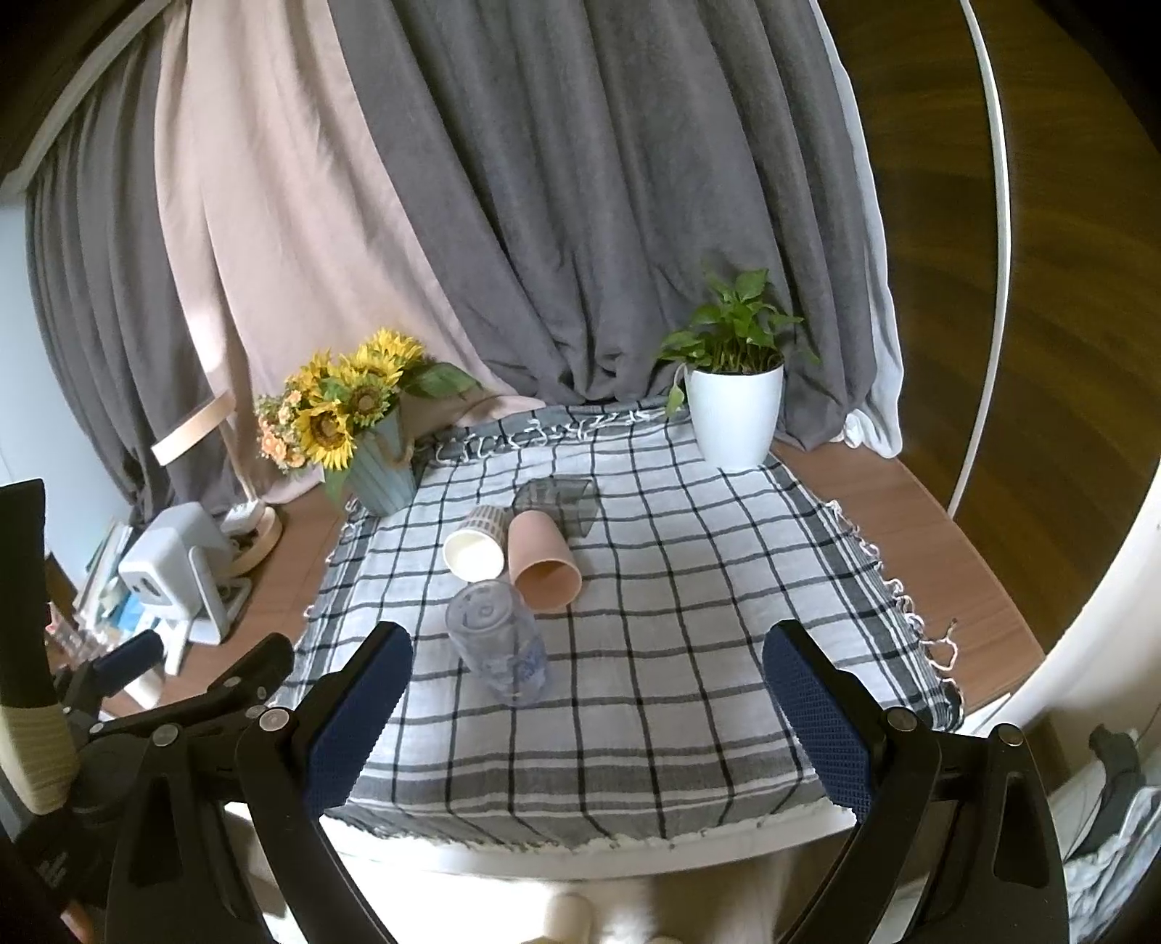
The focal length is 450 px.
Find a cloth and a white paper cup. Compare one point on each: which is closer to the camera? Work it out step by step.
Cloth: pixel (654, 732), depth ≈ 34.4 cm
White paper cup: pixel (473, 549), depth ≈ 50.6 cm
Depths: 34.4 < 50.6
Closer: cloth
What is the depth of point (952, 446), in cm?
44.1
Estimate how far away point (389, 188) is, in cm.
55.3
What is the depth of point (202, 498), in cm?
77.8
